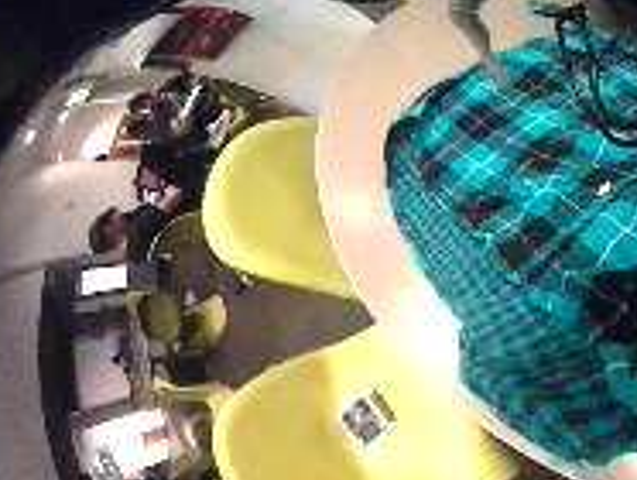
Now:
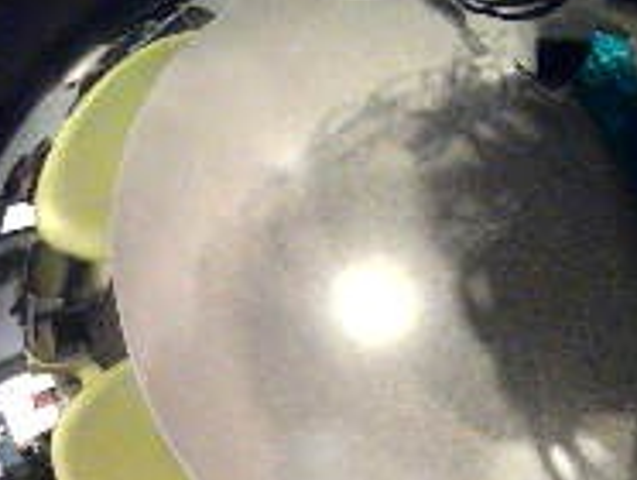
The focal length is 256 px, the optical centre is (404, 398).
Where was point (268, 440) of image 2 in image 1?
[447, 303]
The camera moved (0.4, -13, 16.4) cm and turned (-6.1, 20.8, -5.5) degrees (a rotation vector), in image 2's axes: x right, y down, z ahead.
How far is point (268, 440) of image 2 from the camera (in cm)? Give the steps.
Match in image 1: (447, 303)
Lens distortion: too large to triangulate
Depth ≈ 6.7 cm
